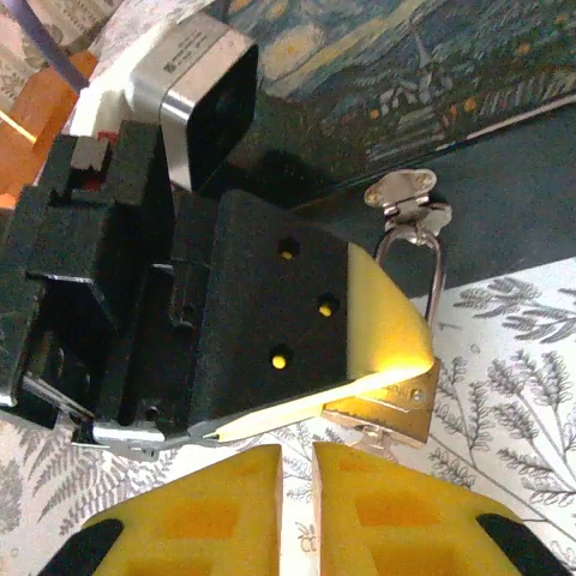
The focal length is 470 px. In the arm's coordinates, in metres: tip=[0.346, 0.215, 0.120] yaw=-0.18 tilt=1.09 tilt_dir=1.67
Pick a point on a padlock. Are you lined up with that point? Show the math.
Padlock: at (399, 403)
Spot straight below the gripper: (432, 521)
Offset right in the picture ≈ 0.013 m (measured parallel to the ground, though from here the point appears left of the landing spot)
Offset up in the picture ≈ 0.022 m
Picture right, in the arm's axes = (cos(yaw), sin(yaw)) = (cos(-0.18), sin(-0.18)) = (0.984, -0.179)
Picture up, in the arm's axes = (-sin(yaw), cos(yaw)) = (0.179, 0.984)
Move = offset right * picture right + offset up * picture up = 0.013 * (0.984, -0.179) + 0.022 * (0.179, 0.984) = (0.017, 0.019) m
New position = tip + move = (0.346, 0.215) + (0.017, 0.019) = (0.363, 0.234) m
Length of the move = sqrt(0.017^2 + 0.019^2) = 0.025 m
Lined up (within 0.02 m)? 0.025 >= 0.02, so no
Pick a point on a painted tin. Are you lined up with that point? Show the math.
Painted tin: at (528, 179)
Spot straight below the gripper: (432, 521)
Offset right in the picture ≈ 0.063 m
Offset up in the picture ≈ 0.088 m
Picture right, in the arm's axes = (cos(yaw), sin(yaw)) = (cos(-0.18), sin(-0.18)) = (0.984, -0.179)
Picture up, in the arm's axes = (-sin(yaw), cos(yaw)) = (0.179, 0.984)
Move = offset right * picture right + offset up * picture up = 0.063 * (0.984, -0.179) + 0.088 * (0.179, 0.984) = (0.078, 0.075) m
New position = tip + move = (0.346, 0.215) + (0.078, 0.075) = (0.424, 0.290) m
Length of the move = sqrt(0.078^2 + 0.075^2) = 0.108 m
Lined up (within 0.02 m)? 0.108 >= 0.02, so no
